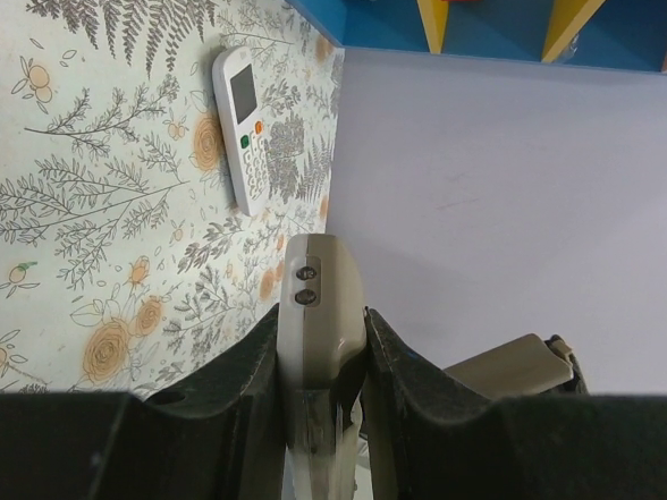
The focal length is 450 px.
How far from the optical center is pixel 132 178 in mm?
276

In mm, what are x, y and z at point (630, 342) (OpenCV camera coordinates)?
(477, 149, 705)

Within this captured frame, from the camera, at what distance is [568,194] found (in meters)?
0.672

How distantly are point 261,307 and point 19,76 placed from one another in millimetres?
369

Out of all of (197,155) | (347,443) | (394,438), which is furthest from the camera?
(197,155)

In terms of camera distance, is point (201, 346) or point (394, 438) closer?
point (394, 438)

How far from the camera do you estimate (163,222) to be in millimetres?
315

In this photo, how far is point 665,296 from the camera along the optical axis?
672mm

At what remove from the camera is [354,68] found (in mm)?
708

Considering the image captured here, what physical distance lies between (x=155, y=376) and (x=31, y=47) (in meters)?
0.236

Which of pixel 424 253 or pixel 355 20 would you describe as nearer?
pixel 355 20

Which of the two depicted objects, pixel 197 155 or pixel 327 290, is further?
pixel 197 155

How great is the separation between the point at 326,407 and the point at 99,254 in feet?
0.682

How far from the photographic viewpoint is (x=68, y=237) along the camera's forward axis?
237 millimetres

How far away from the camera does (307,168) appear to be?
599 mm

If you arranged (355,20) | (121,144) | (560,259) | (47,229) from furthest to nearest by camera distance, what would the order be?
(560,259), (355,20), (121,144), (47,229)

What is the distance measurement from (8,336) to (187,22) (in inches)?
8.77

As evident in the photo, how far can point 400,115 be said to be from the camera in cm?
71.0

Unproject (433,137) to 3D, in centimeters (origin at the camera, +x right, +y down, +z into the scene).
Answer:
(15.8, -17.7, 70.5)

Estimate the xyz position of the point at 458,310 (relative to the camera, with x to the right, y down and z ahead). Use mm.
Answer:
(218, 105, 772)

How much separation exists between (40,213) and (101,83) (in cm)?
7.8

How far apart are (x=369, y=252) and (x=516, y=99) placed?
33.3cm

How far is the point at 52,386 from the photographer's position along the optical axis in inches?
9.59
